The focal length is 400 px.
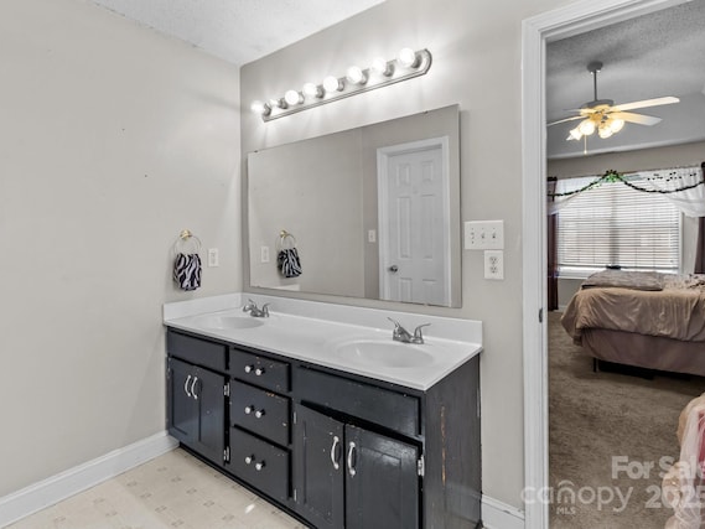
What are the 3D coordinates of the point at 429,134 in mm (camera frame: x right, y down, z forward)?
(356, -604, 1882)

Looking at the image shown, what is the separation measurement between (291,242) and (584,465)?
205 centimetres

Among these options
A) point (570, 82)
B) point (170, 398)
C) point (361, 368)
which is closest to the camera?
point (361, 368)

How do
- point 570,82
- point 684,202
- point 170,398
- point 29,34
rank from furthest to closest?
1. point 684,202
2. point 570,82
3. point 170,398
4. point 29,34

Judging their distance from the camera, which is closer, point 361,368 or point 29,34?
point 361,368

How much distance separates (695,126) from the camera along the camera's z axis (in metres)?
4.62

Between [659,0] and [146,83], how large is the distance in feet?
7.74

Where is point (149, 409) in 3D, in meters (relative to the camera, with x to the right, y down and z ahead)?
(-1.17, 0.83, 2.28)

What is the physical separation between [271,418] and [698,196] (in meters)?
5.85

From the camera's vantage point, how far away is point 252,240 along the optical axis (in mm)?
2680

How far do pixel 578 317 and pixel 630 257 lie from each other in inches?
111

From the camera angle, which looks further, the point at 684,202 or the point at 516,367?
the point at 684,202

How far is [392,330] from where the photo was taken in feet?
6.70

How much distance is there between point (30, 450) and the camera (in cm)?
183

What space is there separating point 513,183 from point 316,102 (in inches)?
48.3

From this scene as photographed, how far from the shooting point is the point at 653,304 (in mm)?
3320

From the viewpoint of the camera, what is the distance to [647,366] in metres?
3.40

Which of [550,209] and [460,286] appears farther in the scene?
[550,209]

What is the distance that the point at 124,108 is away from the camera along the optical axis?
6.99 ft

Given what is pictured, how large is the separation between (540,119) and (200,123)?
6.30 ft

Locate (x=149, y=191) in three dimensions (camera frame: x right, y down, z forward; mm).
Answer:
(-1148, -413, 2251)

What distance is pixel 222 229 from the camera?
104 inches

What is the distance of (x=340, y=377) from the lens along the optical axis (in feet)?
5.09
